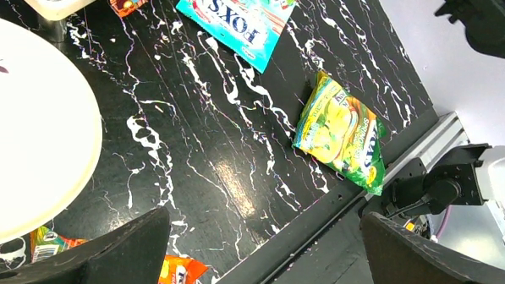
If the camera had to face the plate located at (52, 120) squarely, which way would it rotate, right or left? Left
If the plate located at (52, 120) must leave the photo by the nearest side, which way does it travel, right or left? Left
